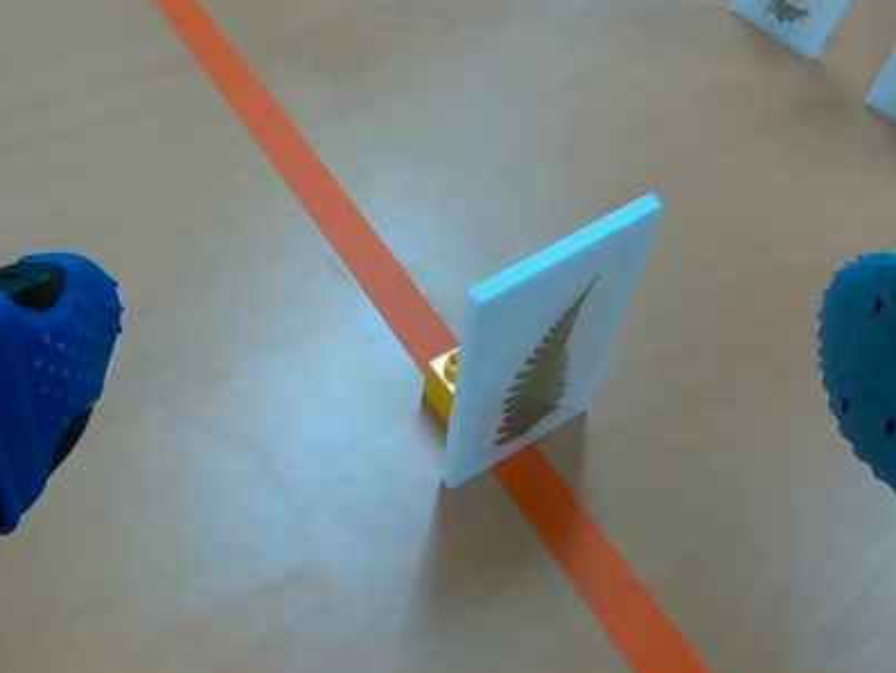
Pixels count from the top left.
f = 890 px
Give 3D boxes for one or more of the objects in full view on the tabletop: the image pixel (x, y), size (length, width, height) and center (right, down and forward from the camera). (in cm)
white fern card: [538, 346]; [6.4, 1.8, 10.1]; [2.8, 0.9, 28.2] cm

